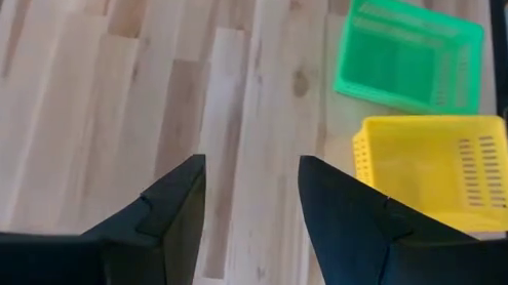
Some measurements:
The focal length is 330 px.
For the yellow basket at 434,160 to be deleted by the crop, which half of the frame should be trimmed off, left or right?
right
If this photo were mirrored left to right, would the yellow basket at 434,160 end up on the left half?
yes
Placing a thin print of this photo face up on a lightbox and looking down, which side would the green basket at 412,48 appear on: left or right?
right
